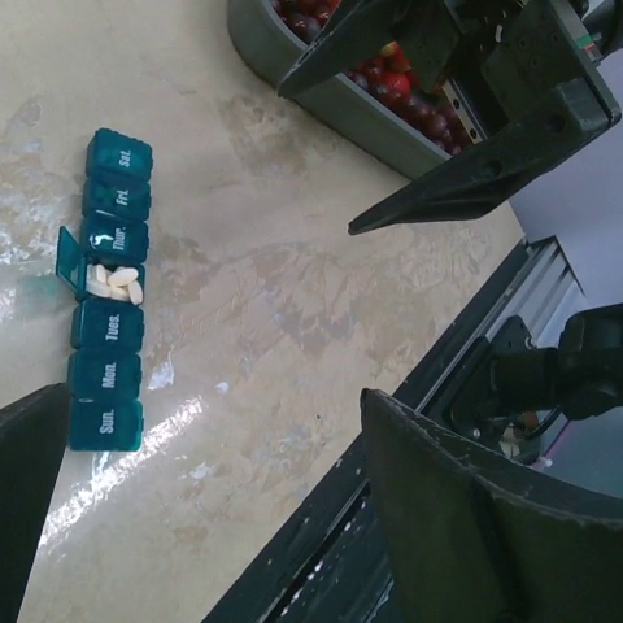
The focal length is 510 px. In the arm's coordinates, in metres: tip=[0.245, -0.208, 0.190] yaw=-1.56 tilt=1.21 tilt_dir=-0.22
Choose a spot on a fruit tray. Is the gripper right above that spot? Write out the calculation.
Fruit tray: at (265, 42)
Going straight down, the gripper lands at: (61, 435)
Gap right in the image ≈ 0.113 m
Gap up in the image ≈ 0.311 m
Image right, in the arm's axes = (cos(yaw), sin(yaw)) = (cos(-1.56), sin(-1.56)) = (0.011, -1.000)
Image up, in the arm's axes = (-sin(yaw), cos(yaw)) = (1.000, 0.011)
Move = gap right × image right + gap up × image up = 0.113 × (0.011, -1.000) + 0.311 × (1.000, 0.011) = (0.312, -0.110) m
Goal = tip + move = (0.245, -0.208) + (0.312, -0.110) = (0.557, -0.318) m
Distance to move = √(0.312² + (-0.110)²) = 0.331 m
Lined up (within 0.02 m)? 0.331 ≥ 0.02, so no
